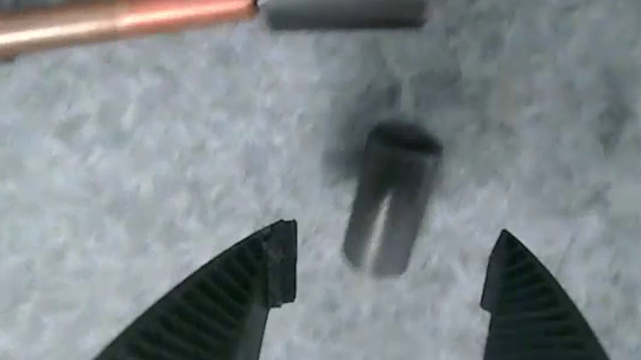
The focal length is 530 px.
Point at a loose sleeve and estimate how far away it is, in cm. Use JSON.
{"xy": [392, 197], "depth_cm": 12.7}
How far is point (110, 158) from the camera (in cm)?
14.0
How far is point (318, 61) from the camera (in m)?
0.130
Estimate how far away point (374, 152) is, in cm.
12.5
